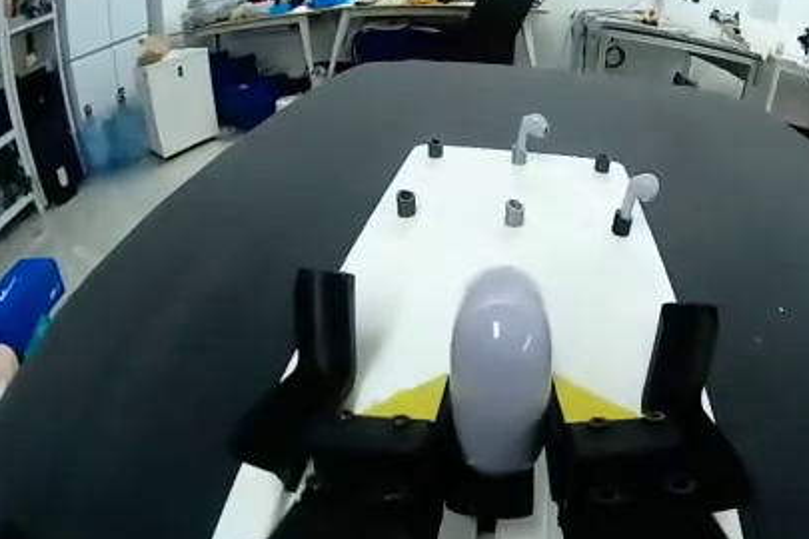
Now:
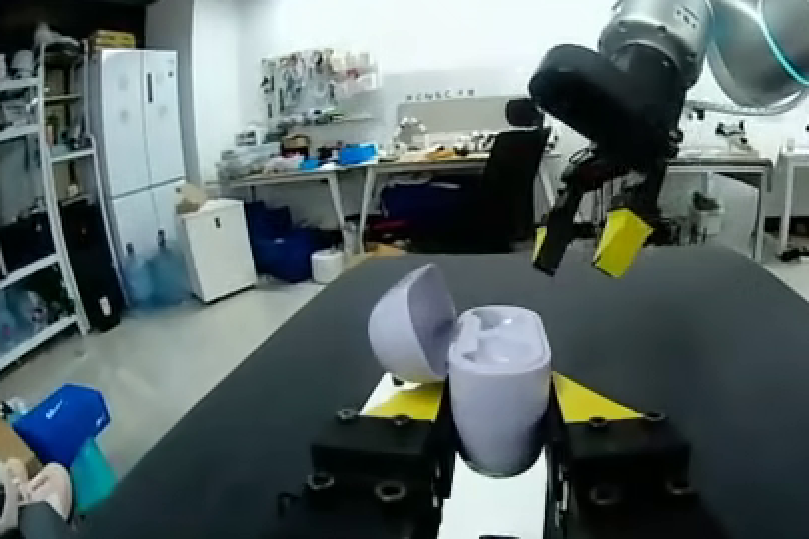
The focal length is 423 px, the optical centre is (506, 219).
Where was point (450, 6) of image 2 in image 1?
out of view
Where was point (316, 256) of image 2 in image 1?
[281, 103]
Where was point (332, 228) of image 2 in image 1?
[300, 75]
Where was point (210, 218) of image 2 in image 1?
[173, 68]
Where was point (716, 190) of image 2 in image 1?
[697, 75]
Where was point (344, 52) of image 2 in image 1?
out of view
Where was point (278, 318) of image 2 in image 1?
hidden
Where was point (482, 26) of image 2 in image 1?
out of view
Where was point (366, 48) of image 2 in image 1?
out of view
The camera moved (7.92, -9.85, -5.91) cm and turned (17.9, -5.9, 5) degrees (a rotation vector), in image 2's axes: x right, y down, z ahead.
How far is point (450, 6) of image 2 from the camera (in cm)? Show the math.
Match in image 1: out of view, so can't triangulate
Depth: about 296.2 cm
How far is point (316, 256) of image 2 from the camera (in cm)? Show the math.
Match in image 1: (281, 103)
Lens distortion: too large to triangulate
Depth: about 258.0 cm
